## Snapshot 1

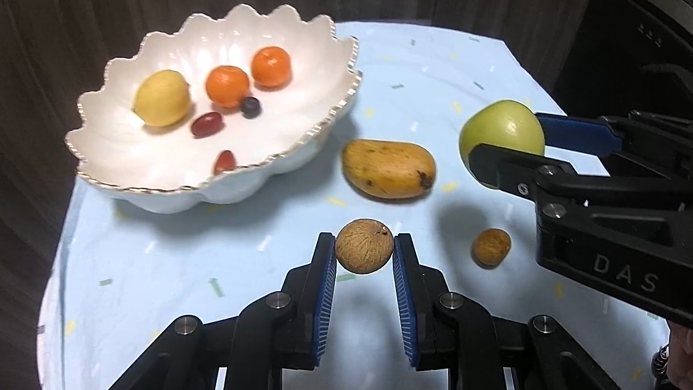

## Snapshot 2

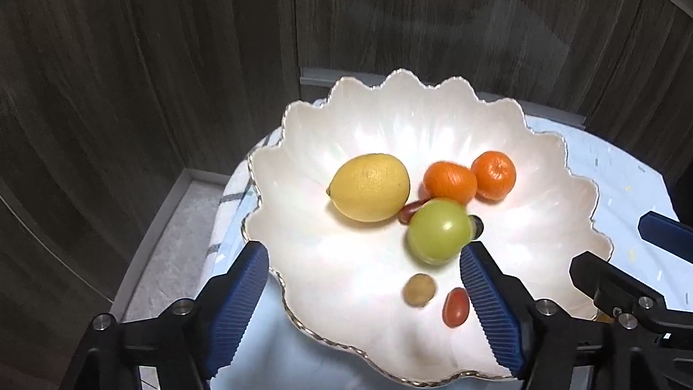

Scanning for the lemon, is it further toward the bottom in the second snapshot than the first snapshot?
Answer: yes
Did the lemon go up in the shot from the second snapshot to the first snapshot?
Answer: yes
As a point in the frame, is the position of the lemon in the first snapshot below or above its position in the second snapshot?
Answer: above
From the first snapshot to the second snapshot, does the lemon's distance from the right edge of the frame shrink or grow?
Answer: shrink
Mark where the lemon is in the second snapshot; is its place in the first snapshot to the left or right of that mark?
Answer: left
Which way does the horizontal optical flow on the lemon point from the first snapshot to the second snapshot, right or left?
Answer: right
